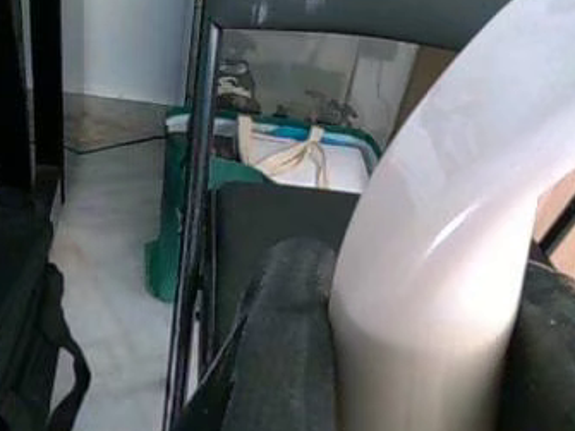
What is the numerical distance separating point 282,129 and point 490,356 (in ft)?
3.723

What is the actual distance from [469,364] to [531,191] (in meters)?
0.020

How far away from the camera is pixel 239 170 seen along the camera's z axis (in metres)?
1.035

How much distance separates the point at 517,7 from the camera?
0.220 ft

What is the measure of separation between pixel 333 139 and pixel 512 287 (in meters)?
1.139

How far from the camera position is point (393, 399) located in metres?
0.073

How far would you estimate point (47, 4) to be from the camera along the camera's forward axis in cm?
103.6

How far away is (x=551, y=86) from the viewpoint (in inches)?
2.35

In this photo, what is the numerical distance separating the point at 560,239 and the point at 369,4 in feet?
1.120

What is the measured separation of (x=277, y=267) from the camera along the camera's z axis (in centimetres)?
8.7

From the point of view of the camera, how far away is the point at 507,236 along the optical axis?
6.3 cm

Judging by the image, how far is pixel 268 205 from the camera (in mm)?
722

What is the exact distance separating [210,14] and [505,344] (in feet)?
1.888

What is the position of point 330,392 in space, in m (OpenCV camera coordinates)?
(0.004, 0.018, 0.068)

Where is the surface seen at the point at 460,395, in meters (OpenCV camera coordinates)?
(0.019, 0.019, 0.072)

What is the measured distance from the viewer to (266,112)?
143.6 centimetres

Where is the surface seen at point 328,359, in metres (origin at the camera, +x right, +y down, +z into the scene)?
(0.004, 0.015, 0.072)

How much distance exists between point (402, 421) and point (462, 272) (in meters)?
0.020
